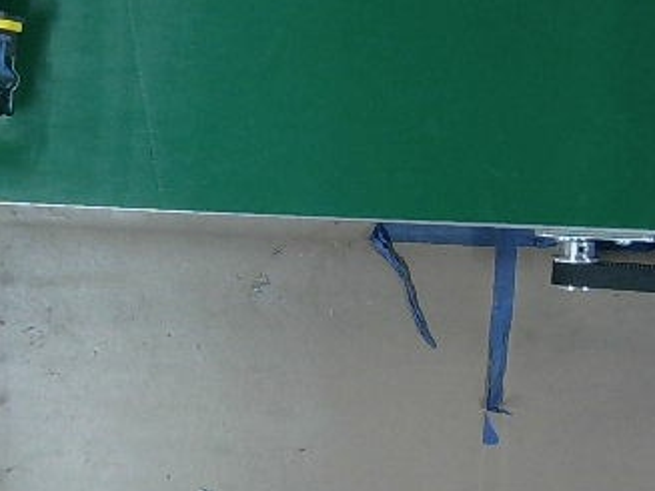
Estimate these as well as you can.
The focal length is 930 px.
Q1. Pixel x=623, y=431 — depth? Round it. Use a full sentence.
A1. Measured from the camera, pixel x=623, y=431 is 45 cm away.

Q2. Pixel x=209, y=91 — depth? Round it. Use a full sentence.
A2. Measured from the camera, pixel x=209, y=91 is 38 cm away.

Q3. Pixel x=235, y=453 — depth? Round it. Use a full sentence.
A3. Measured from the camera, pixel x=235, y=453 is 46 cm away.

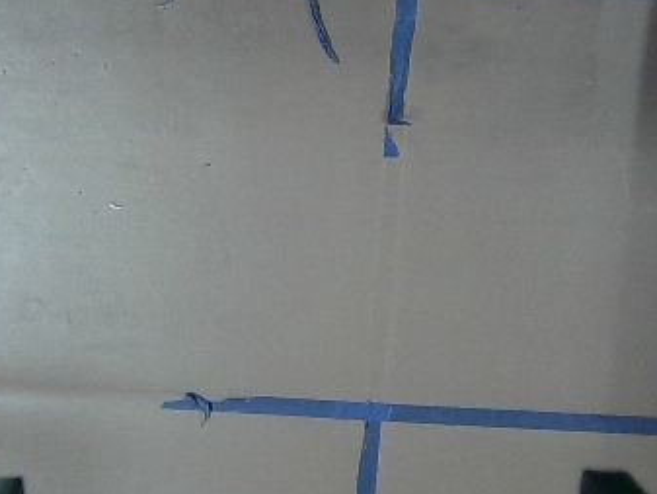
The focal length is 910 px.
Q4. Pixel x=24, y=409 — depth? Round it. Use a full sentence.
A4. Measured from the camera, pixel x=24, y=409 is 49 cm away.

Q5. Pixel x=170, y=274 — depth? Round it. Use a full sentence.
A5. Measured from the camera, pixel x=170, y=274 is 47 cm away.

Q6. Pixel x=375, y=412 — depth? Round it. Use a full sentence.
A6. Measured from the camera, pixel x=375, y=412 is 50 cm away.

